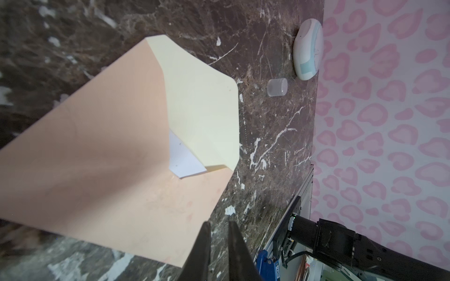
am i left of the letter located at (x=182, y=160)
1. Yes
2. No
2.

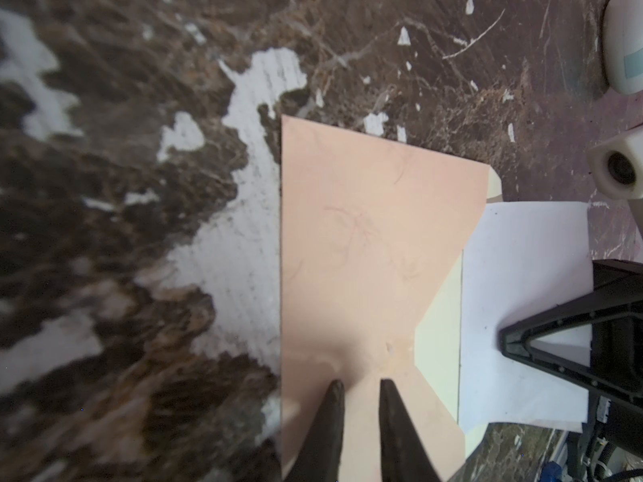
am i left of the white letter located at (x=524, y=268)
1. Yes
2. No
1.

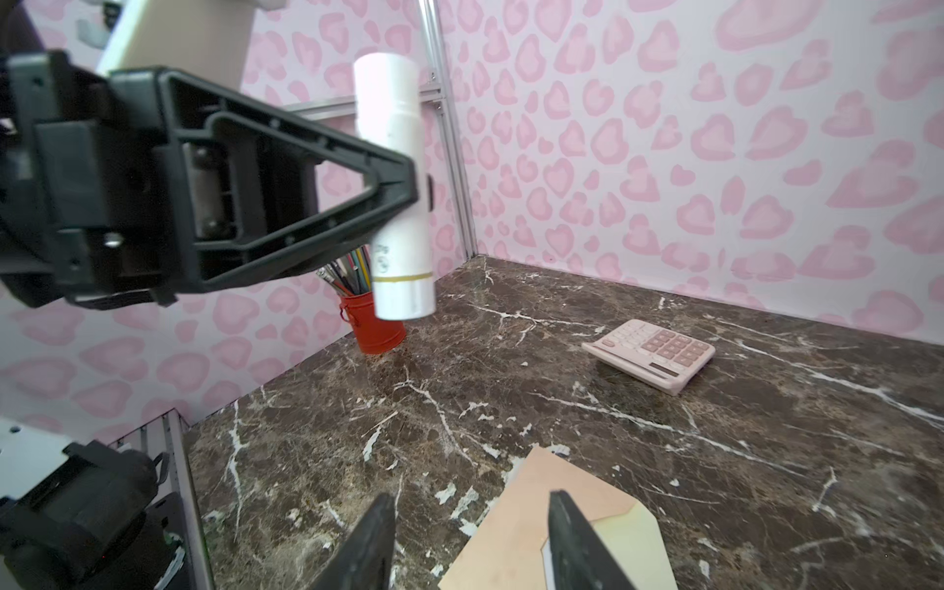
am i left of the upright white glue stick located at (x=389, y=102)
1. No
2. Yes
1.

